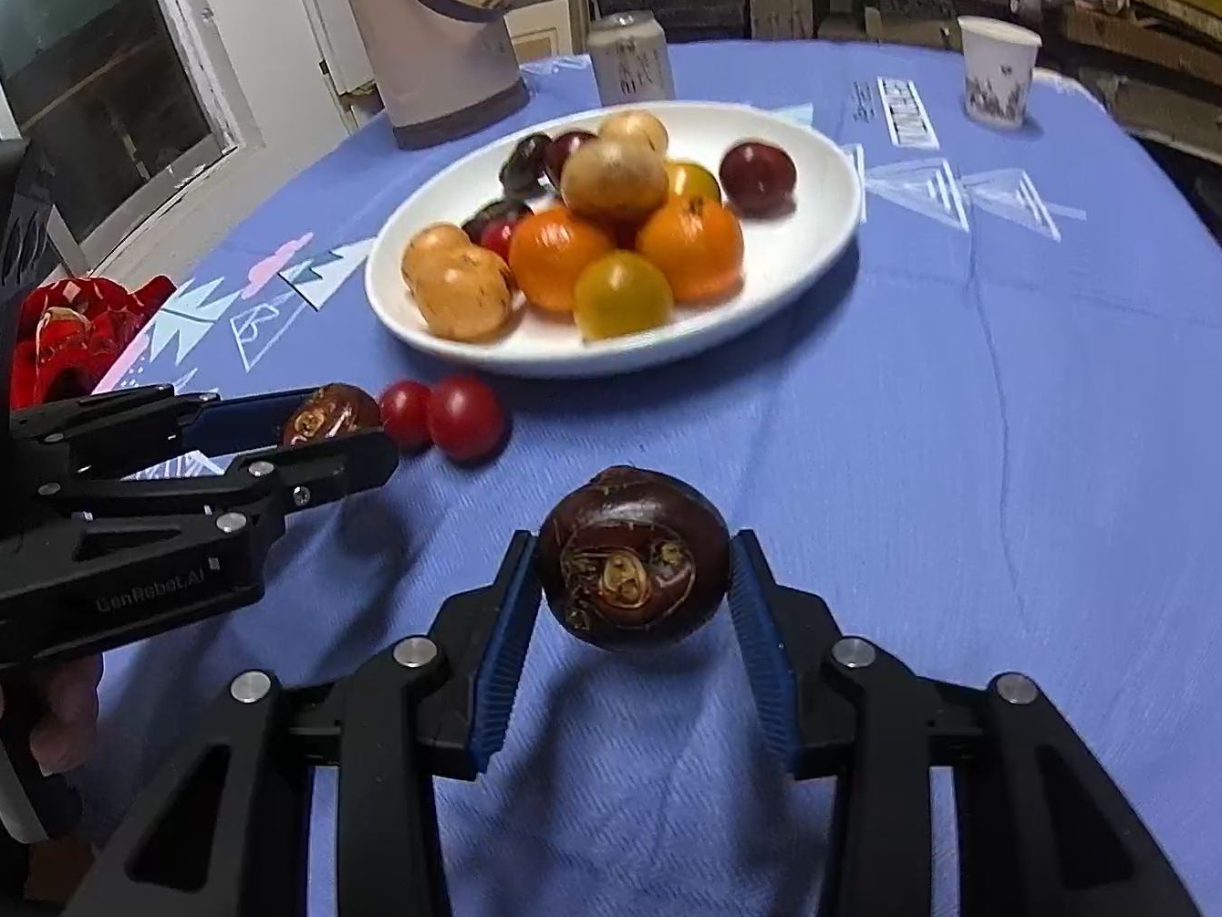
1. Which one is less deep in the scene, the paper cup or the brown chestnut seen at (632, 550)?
The brown chestnut.
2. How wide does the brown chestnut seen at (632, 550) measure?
3.9 centimetres.
